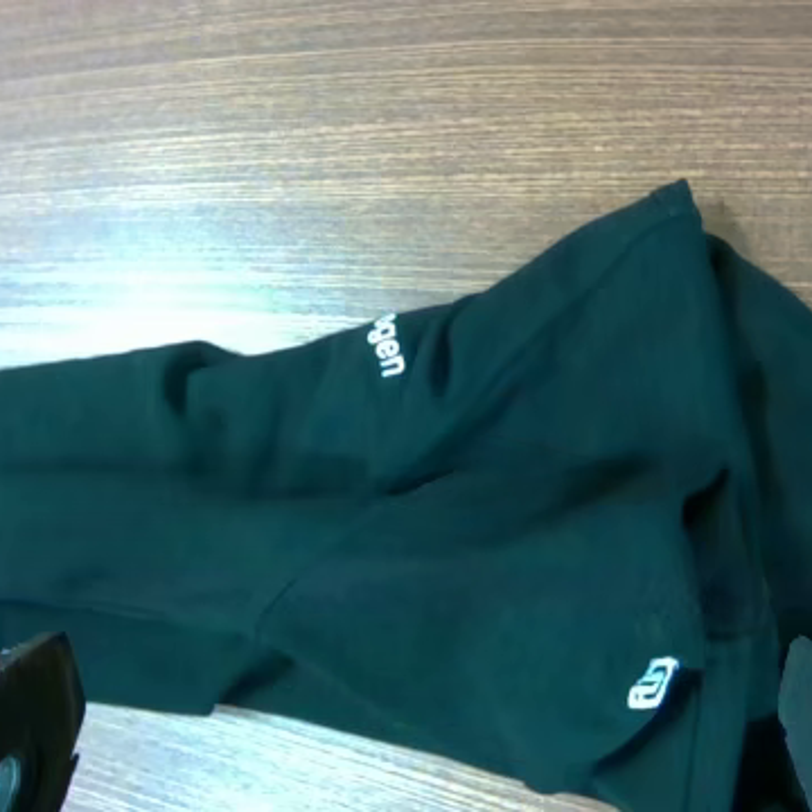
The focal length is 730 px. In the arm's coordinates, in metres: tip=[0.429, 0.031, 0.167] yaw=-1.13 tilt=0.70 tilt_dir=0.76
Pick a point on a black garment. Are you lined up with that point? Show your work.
Black garment: at (395, 531)
Going straight down, the gripper lands at: (568, 616)
Gap right in the picture ≈ -0.062 m
Gap up in the picture ≈ 0.028 m
Picture right, in the arm's axes = (cos(yaw), sin(yaw)) = (cos(-1.13), sin(-1.13)) = (0.427, -0.904)
Picture up, in the arm's axes = (-sin(yaw), cos(yaw)) = (0.904, 0.427)
Move = gap right × picture right + gap up × picture up = -0.062 × (0.427, -0.904) + 0.028 × (0.904, 0.427) = (-0.001, 0.068) m
Goal = tip + move = (0.429, 0.031) + (-0.001, 0.068) = (0.428, 0.099) m
Distance to move = √((-0.001)² + 0.068²) = 0.068 m
Lined up (within 0.02 m)? 0.068 ≥ 0.02, so no
